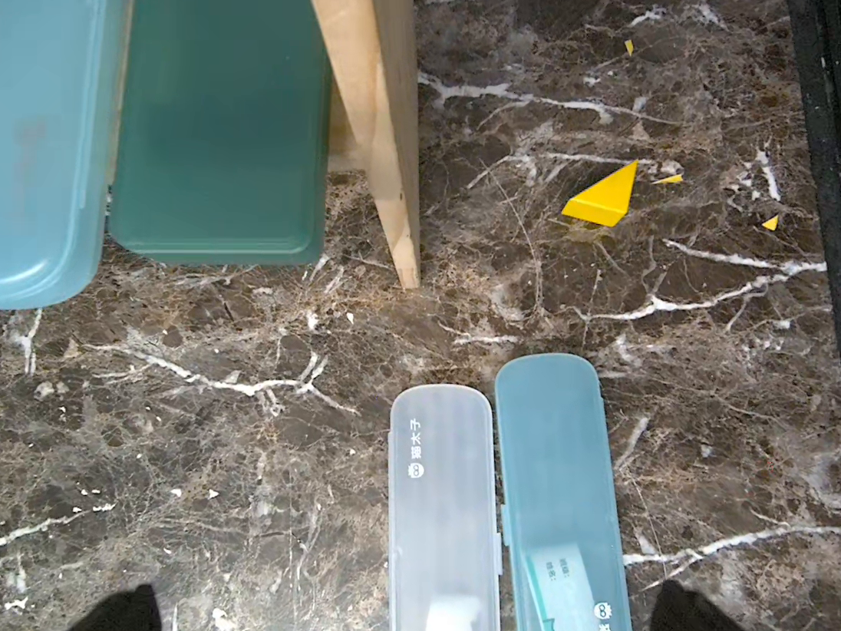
Input: does the gripper need to shift right to line up with the teal case located at (561, 526)
Output: yep
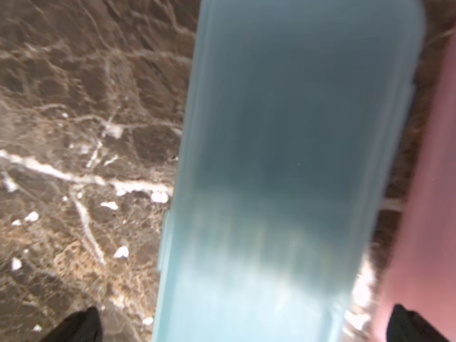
Input: does the gripper need to shift right to line up with the light blue case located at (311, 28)
Output: yep
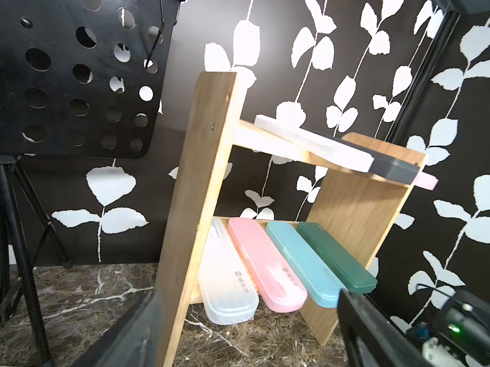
Input: does the gripper need to shift right to line up with the teal case located at (351, 272)
Output: yep
